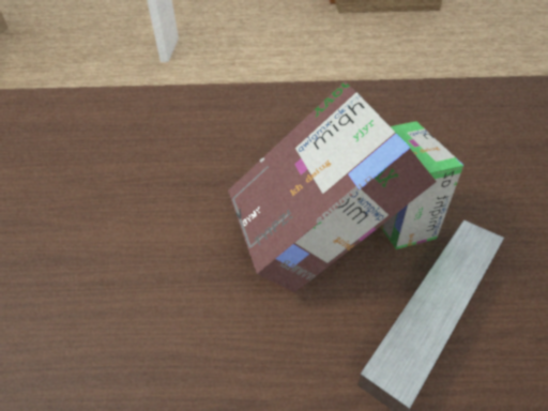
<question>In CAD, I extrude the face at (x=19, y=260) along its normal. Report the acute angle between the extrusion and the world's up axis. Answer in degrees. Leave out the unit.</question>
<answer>0</answer>
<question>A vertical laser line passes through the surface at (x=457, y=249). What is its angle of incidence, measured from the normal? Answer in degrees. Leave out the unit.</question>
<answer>0</answer>
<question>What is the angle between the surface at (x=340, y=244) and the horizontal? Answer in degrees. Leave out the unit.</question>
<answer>90</answer>
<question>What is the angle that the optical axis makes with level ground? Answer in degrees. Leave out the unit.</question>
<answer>43</answer>
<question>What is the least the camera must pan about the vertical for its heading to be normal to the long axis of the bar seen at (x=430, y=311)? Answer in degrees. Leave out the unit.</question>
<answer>51</answer>
